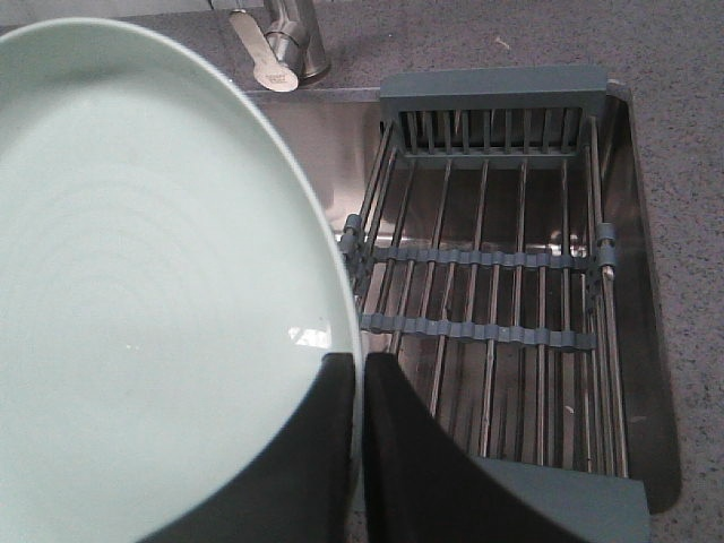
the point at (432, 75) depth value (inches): 20.2
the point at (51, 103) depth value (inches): 7.2
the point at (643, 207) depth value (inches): 15.2
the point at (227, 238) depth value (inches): 6.4
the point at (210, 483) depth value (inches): 6.2
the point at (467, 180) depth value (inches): 19.5
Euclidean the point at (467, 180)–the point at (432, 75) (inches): 4.1
